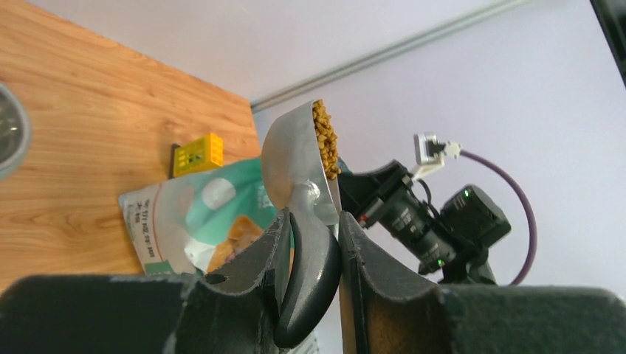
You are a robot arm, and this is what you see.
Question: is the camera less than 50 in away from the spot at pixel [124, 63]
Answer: yes

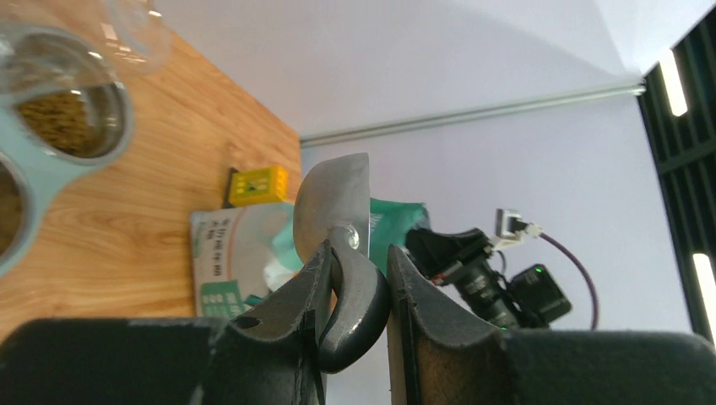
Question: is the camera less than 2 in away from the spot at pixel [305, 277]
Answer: no

